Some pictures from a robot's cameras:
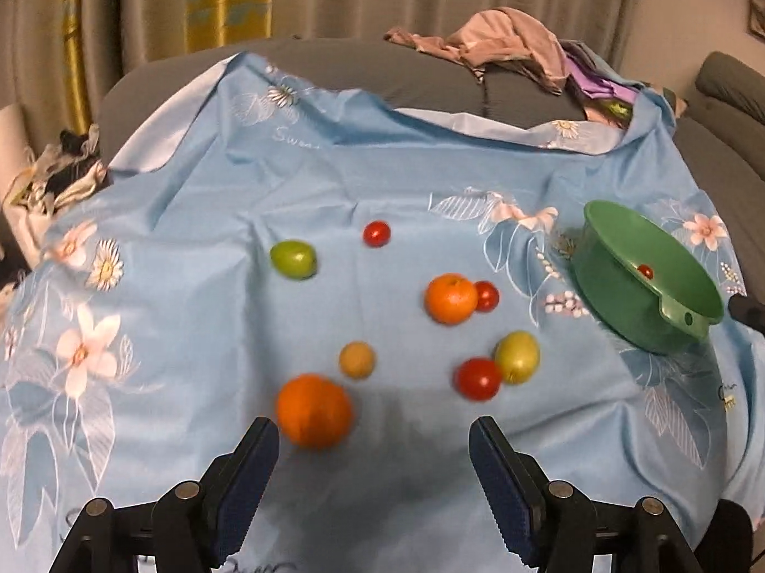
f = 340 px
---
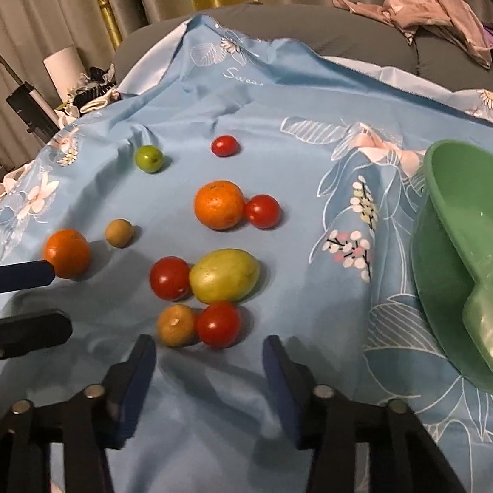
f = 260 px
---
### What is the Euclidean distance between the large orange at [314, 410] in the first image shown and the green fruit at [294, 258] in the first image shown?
Approx. 15.1 centimetres

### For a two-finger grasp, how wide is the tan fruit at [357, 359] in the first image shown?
Approx. 2.4 centimetres

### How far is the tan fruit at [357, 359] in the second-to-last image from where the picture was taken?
Approx. 22.5 centimetres

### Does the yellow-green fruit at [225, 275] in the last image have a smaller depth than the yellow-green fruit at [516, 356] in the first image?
Yes

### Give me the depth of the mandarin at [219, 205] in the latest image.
Approx. 19.2 centimetres

